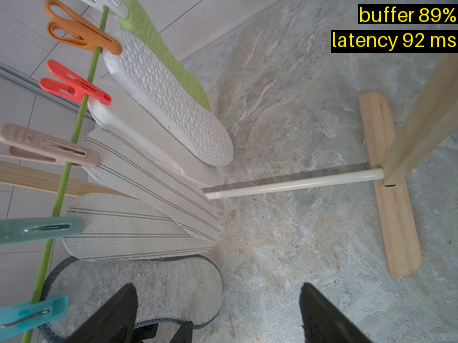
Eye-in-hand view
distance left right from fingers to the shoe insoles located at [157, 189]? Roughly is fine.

left by 7 cm

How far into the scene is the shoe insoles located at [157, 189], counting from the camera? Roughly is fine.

about 24 cm

